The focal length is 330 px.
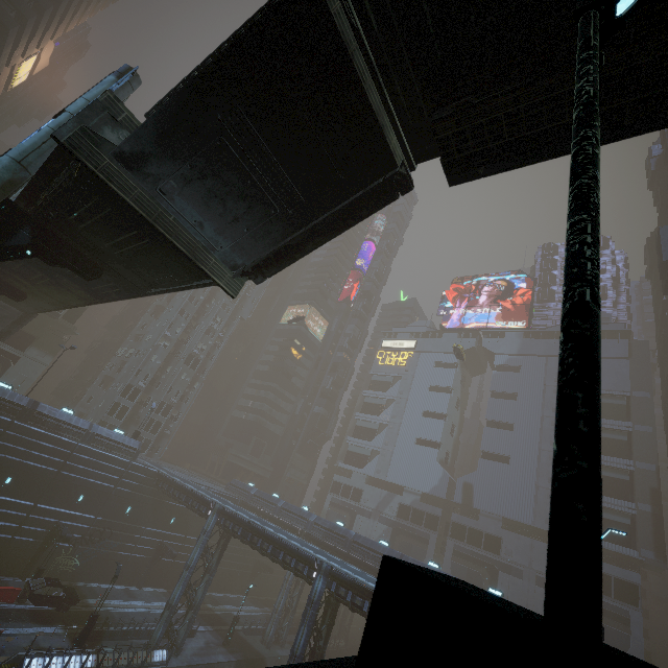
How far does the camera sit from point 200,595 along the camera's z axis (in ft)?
102

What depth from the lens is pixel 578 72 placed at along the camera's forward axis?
4.73 feet

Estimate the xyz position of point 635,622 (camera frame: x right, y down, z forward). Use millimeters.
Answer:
(36851, 35319, 40875)

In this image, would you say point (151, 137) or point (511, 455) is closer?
point (151, 137)

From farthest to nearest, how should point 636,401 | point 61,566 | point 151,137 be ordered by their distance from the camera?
point 636,401 → point 61,566 → point 151,137

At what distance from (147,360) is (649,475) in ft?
258

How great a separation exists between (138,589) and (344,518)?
3822 centimetres

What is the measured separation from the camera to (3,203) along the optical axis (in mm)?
11203

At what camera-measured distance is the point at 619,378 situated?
56.1 metres

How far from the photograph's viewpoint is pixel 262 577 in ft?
176

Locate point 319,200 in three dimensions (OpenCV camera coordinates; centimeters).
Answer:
(-39, -373, 936)

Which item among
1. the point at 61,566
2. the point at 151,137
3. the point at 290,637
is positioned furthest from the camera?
the point at 290,637

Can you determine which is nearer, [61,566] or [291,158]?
[291,158]

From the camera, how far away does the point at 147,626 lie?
29.9 meters

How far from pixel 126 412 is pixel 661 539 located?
78.1 m

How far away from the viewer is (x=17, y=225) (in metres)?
11.5

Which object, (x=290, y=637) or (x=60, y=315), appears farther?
(x=60, y=315)

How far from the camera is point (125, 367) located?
53938 millimetres

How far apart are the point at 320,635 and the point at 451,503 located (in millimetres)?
44732

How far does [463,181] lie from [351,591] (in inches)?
1013

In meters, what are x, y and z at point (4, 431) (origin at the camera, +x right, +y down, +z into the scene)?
(-29.92, 8.87, 30.34)

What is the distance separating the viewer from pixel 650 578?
7512cm

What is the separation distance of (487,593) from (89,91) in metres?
17.9
